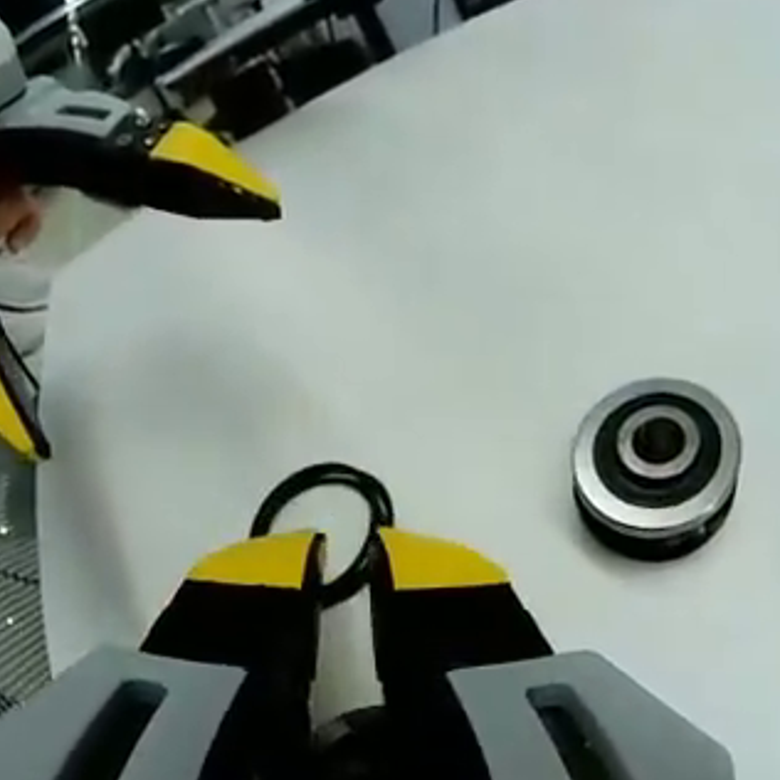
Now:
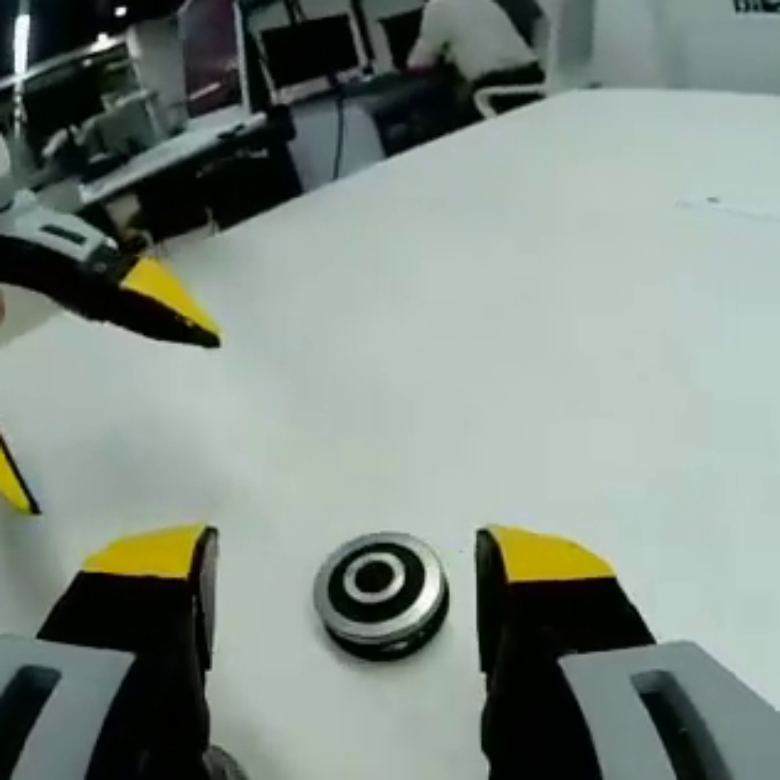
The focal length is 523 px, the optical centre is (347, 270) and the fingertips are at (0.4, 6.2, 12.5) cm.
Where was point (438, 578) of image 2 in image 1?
[734, 449]
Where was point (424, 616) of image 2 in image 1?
[722, 499]
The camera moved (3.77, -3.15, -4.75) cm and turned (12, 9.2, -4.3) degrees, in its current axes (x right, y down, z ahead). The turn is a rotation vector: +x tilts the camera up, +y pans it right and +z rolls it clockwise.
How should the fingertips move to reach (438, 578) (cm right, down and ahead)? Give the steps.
Same point in image 1: (734, 449)
Lens distortion: too large to triangulate
Depth by eye ~ 13.8 cm
Right of the camera ~ 2.8 cm
Down from the camera ~ 9.4 cm
From the fingertips = (right, down, depth) - fingertips = (2.8, 9.4, 13.8) - (0.4, 6.2, 12.5) = (2.4, 3.2, 1.3) cm
Would closing now pinch that exact spot? no
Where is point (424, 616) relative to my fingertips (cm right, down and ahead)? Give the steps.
Same point in image 1: (722, 499)
Lens distortion: too large to triangulate
Depth by eye ~ 12.9 cm
Right of the camera ~ 2.3 cm
Down from the camera ~ 10.3 cm
From the fingertips = (right, down, depth) - fingertips = (2.3, 10.3, 12.9) - (0.4, 6.2, 12.5) = (1.9, 4.1, 0.4) cm
Would closing now pinch that exact spot? no
